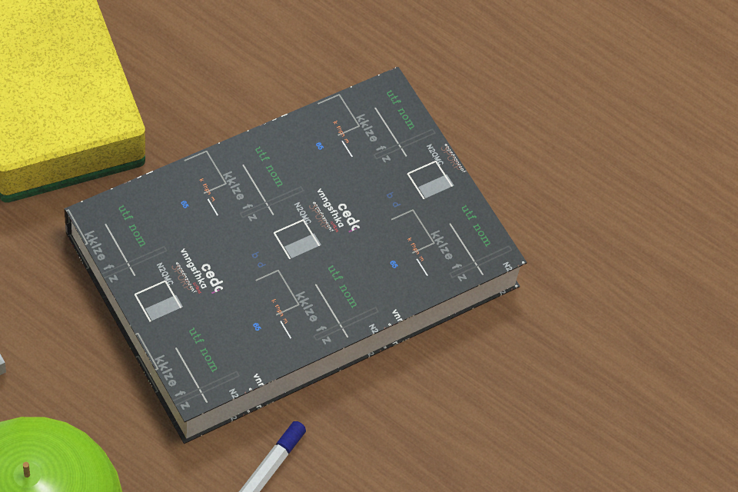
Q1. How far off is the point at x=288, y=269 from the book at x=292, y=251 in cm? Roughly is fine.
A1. 1 cm

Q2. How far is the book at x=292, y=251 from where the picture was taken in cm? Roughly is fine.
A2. 105 cm

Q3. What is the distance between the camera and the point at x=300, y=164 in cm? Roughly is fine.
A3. 107 cm

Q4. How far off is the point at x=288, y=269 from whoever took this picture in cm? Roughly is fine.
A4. 104 cm

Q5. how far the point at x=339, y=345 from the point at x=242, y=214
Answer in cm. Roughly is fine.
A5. 8 cm

